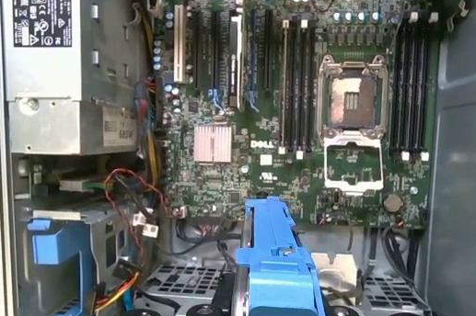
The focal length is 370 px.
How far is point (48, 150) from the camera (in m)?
0.304
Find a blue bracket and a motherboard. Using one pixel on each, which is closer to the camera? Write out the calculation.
Blue bracket: at (56, 245), depth ≈ 32.2 cm
Motherboard: at (296, 73), depth ≈ 41.9 cm
Compare the depths: 32.2 < 41.9
Closer: blue bracket
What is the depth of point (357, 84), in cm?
41.6
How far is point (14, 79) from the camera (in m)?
0.300
